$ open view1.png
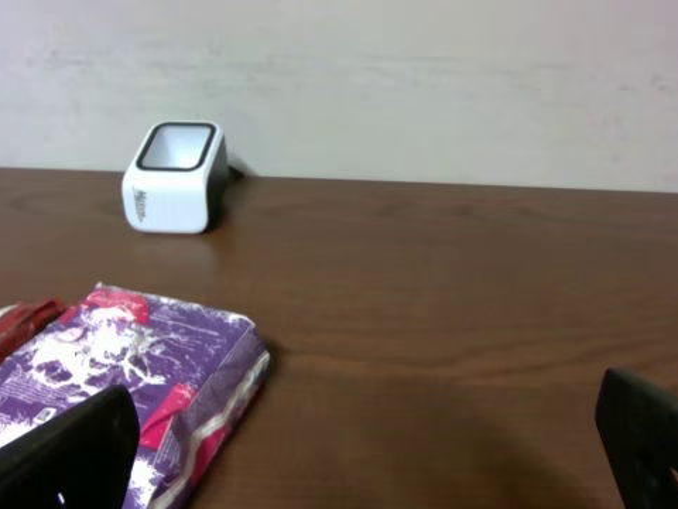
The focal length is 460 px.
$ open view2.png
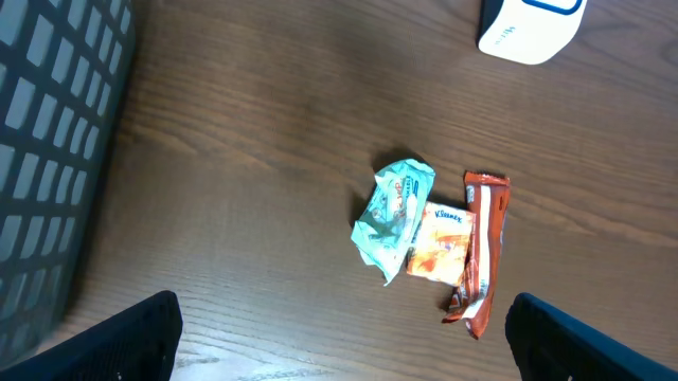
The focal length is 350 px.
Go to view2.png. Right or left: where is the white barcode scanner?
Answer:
right
